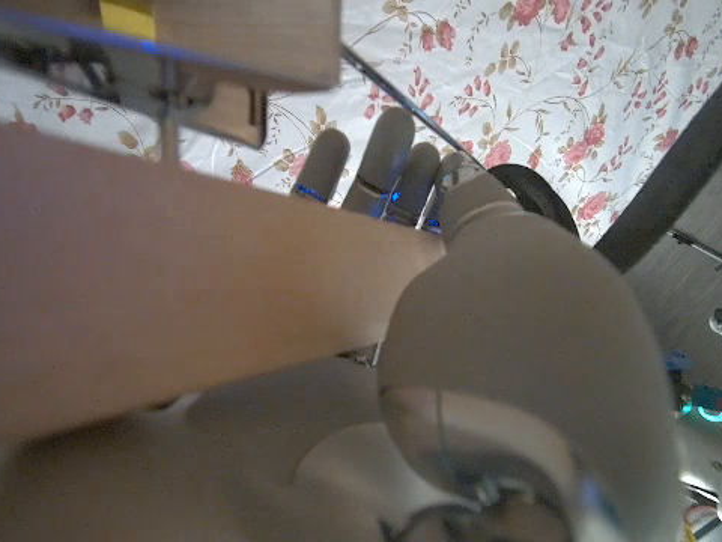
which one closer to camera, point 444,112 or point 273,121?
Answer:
point 273,121
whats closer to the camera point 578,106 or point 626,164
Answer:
point 578,106
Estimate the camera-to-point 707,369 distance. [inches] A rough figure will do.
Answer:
64 inches
